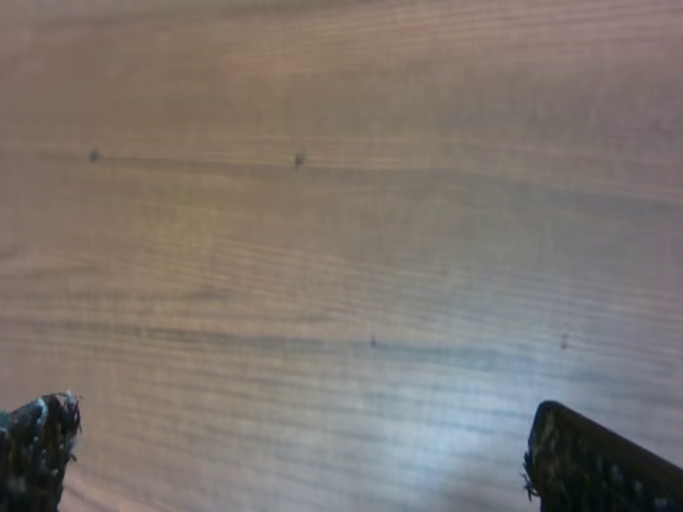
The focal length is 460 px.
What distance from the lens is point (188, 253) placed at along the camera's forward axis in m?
0.29

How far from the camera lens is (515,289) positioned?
0.24 m

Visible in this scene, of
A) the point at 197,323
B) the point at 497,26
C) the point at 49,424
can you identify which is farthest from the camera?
the point at 497,26

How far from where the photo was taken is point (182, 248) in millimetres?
298

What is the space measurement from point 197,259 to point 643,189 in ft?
0.83

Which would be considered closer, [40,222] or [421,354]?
[421,354]

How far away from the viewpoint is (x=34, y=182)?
1.195 ft

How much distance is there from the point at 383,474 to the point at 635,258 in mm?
158

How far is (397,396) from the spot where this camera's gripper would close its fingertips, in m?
0.14

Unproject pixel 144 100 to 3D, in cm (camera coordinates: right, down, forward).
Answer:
(-16.5, -13.1, 37.4)

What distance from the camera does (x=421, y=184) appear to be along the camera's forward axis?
27.5 centimetres

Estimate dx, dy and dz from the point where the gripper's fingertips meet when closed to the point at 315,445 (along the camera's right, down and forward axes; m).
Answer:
(-0.006, 0.059, 0.132)

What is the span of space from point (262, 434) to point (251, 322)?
0.203ft

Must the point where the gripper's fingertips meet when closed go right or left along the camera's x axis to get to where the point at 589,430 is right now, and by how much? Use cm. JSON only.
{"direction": "right", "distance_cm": 4.9}

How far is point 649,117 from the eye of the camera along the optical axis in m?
0.26

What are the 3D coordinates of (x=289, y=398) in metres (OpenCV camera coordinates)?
(-0.027, 0.074, 0.239)

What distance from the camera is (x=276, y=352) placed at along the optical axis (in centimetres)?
25.2

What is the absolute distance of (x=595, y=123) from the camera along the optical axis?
0.871ft

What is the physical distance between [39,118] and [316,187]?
0.965 ft

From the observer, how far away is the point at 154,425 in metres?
0.25

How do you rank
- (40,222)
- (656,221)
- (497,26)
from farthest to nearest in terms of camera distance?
(40,222), (497,26), (656,221)

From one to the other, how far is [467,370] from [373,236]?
0.09m

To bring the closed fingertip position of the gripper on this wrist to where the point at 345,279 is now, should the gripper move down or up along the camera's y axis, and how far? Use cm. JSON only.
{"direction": "up", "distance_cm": 2.1}

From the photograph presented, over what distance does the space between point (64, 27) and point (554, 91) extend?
1.548ft

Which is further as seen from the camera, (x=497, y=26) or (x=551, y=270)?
(x=497, y=26)

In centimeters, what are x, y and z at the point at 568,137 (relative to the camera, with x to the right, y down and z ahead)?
(12.6, -6.6, 26.6)

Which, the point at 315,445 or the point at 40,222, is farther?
the point at 40,222
